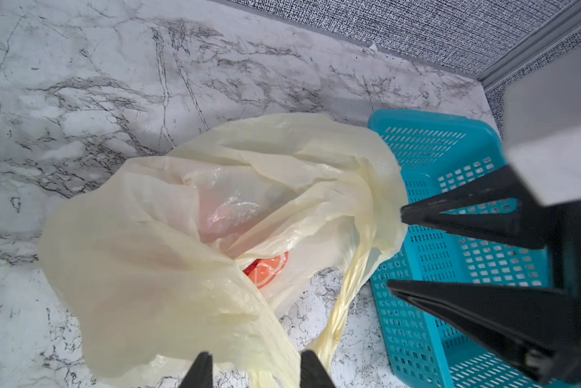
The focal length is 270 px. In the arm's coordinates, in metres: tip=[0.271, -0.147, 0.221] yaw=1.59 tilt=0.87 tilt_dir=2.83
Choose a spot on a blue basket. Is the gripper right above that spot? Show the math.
Blue basket: pixel (440, 362)
Spot straight below the gripper: (182, 331)
Gap right in the image ≈ 0.232 m
Gap up in the image ≈ -0.026 m
Image right, in the arm's axes = (cos(yaw), sin(yaw)) = (cos(1.59), sin(1.59)) = (-0.019, 1.000)
Image up, in the arm's axes = (-sin(yaw), cos(yaw)) = (-1.000, -0.019)
Move = gap right × image right + gap up × image up = 0.232 × (-0.019, 1.000) + (-0.026) × (-1.000, -0.019) = (0.022, 0.232) m
New position = tip + move = (0.271, -0.147) + (0.022, 0.232) = (0.293, 0.085) m
Length of the move = √(0.022² + 0.232²) = 0.233 m
Lined up (within 0.02 m)? 0.233 ≥ 0.02, so no
